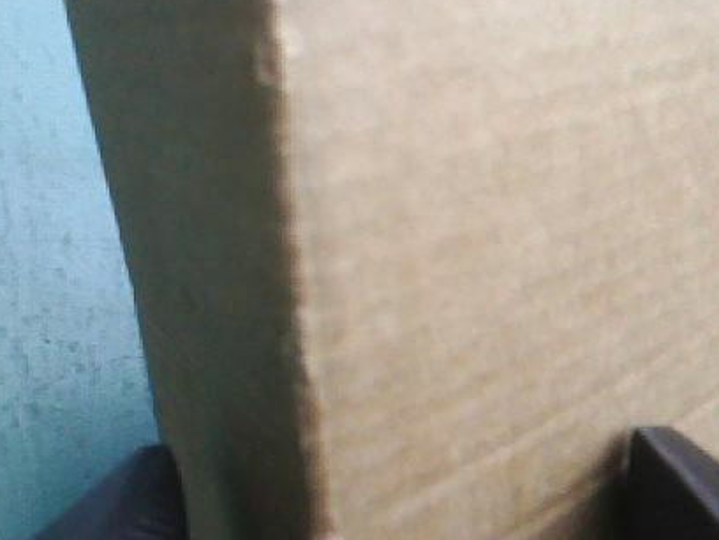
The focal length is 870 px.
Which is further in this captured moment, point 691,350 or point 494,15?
point 691,350

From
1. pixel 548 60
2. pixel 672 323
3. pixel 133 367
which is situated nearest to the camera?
pixel 548 60

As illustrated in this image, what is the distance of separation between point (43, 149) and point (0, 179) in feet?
0.074

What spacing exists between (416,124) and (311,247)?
16mm

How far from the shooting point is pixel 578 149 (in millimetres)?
99

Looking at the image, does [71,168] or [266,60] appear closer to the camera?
[266,60]

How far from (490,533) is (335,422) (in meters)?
0.031

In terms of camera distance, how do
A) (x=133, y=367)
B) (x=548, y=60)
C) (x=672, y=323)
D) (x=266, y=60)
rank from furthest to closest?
1. (x=133, y=367)
2. (x=672, y=323)
3. (x=548, y=60)
4. (x=266, y=60)

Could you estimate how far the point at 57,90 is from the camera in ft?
1.270

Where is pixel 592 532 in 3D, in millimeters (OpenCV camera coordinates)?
(32, 35, 117)

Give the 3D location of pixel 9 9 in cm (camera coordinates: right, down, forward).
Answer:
(-15.4, -11.5, 39.6)

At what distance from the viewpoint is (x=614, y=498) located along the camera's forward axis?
11.9 centimetres

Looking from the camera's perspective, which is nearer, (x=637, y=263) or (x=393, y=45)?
(x=393, y=45)

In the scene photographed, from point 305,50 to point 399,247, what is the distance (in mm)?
21

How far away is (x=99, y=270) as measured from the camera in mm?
359

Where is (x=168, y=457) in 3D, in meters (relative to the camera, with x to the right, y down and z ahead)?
(-0.024, 0.024, 0.113)

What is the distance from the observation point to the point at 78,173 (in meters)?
0.374

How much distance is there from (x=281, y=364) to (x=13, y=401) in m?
0.272

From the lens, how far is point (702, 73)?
0.373 ft

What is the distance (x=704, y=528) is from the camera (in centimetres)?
9.1

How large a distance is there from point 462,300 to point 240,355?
0.025 meters

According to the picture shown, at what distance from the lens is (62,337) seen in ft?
1.121

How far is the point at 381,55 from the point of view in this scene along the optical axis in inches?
3.07
